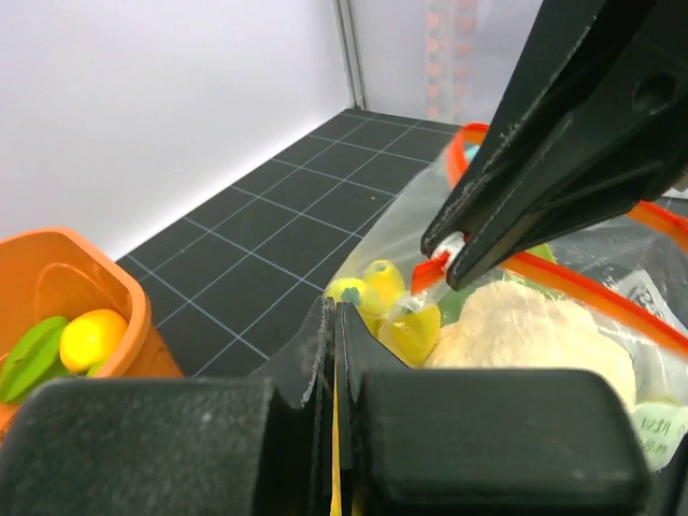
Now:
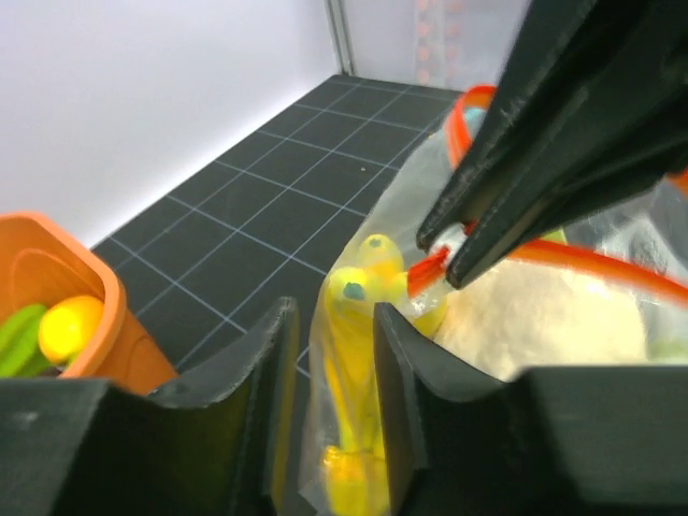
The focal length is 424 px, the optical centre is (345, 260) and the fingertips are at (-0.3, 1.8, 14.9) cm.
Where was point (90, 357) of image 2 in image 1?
[117, 364]
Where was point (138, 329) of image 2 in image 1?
[158, 341]
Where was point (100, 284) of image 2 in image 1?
[123, 296]
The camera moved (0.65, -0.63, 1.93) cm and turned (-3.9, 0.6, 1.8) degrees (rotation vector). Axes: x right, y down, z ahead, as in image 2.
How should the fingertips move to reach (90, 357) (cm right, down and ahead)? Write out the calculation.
In image 1: (117, 364)
Lens distortion: small
Without the rotation = (117, 364) rotated by (3.9, -0.6, -1.8) degrees = (118, 341)
Shift in x = 118 - 90 = 28 px
Pixels from centre = 118 - 345 = -227 px
Depth = (focal length * move right - pixels from centre * move ahead) / shift = (424 * 0.65 - (-227) * 1.93) / 28 = (275.6 - (-438.11)) / 28 = 713.71 / 28 = 25.5 cm
Right of the camera ≈ -15.5 cm
Down from the camera ≈ 5.9 cm
Offset = (right, down, depth) - fingertips = (-15.5, 5.9, 25.5) - (-0.3, 1.8, 14.9) = (-15.2, 4.1, 10.6) cm
Would the fingertips close on that exact spot? no
